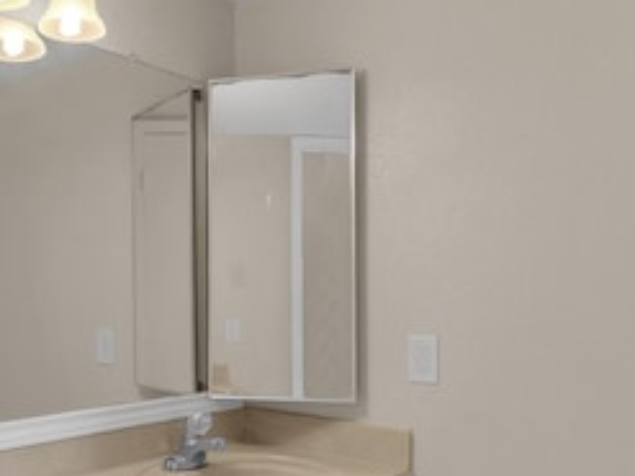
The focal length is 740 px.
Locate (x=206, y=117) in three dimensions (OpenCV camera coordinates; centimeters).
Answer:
(-34, -36, 229)

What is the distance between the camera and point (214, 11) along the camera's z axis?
7.82ft

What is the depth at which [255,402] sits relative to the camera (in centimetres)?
234

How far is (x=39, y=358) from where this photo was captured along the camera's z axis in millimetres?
1672

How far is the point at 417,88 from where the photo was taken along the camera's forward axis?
7.29 ft

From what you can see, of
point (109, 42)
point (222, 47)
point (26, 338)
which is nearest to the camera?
point (26, 338)

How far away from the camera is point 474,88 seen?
2.16 meters

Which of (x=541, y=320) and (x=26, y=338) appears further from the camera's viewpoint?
(x=541, y=320)

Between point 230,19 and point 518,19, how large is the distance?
83 centimetres

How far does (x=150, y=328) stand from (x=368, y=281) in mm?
633

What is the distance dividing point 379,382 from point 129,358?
71cm

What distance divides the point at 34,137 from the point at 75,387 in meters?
0.62

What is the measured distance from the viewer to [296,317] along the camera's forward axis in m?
2.22

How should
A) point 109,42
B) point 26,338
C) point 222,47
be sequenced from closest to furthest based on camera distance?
point 26,338 < point 109,42 < point 222,47

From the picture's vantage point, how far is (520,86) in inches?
83.1

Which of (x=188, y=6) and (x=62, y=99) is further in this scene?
(x=188, y=6)

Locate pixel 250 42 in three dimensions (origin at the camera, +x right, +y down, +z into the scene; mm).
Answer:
(-231, -595, 2448)

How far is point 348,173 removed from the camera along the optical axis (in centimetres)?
223

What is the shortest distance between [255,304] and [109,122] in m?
0.68

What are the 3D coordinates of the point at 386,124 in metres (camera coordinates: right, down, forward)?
(0.16, -0.30, 2.24)

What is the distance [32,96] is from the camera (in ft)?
5.67

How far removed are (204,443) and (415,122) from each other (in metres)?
1.04
